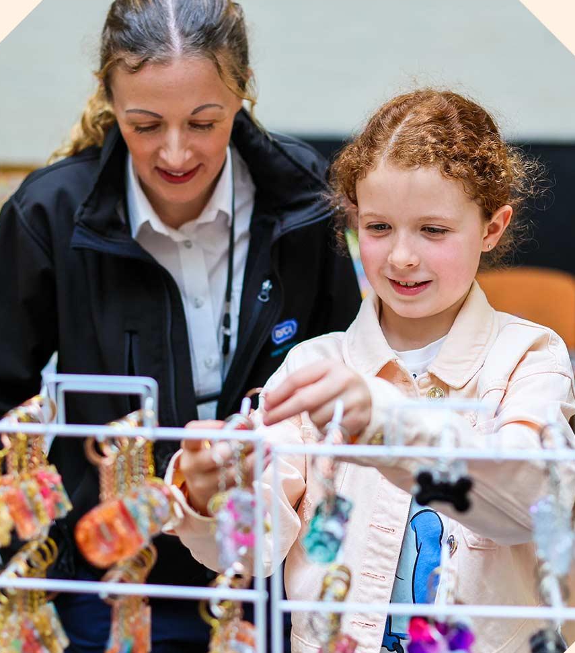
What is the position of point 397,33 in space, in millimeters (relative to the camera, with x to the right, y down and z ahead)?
(500, -1337, 4451)

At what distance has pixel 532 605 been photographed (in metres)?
1.32

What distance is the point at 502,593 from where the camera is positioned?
1.28 meters

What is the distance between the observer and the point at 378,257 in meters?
1.29

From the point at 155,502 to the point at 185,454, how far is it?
82 mm

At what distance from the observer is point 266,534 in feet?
4.06

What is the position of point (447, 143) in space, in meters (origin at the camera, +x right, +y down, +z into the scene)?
(0.22, -0.25, 1.31)

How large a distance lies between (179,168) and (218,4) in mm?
302

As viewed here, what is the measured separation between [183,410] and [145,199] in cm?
37

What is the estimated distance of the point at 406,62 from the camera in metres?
4.43

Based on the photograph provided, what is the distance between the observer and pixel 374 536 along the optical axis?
51.2 inches

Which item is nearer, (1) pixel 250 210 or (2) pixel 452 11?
(1) pixel 250 210

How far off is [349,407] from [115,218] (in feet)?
2.39

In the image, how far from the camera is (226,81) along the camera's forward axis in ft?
5.10

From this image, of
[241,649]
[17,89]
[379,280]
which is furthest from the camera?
[17,89]

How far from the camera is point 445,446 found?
1037mm

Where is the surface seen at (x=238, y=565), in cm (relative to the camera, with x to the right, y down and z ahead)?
(-5, 26, 108)

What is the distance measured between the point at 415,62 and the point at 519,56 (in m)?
0.47

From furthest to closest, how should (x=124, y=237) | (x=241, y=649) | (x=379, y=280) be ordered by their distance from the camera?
(x=124, y=237) > (x=379, y=280) > (x=241, y=649)

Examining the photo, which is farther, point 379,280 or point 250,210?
point 250,210

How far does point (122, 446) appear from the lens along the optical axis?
1.11 meters

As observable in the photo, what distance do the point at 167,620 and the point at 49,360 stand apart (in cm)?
52

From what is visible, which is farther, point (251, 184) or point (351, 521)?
point (251, 184)
